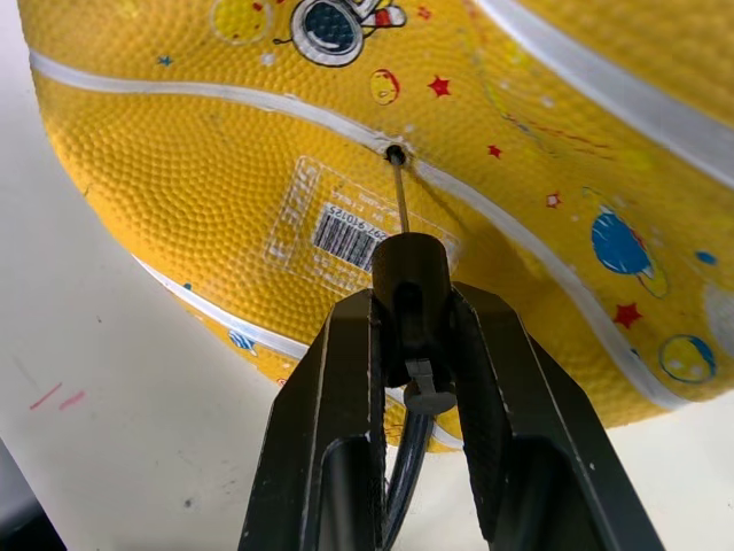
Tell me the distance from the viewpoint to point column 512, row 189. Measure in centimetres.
10.4
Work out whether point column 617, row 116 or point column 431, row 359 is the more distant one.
point column 431, row 359
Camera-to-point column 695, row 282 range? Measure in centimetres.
7.8
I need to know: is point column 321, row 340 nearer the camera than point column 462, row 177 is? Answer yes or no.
Yes.
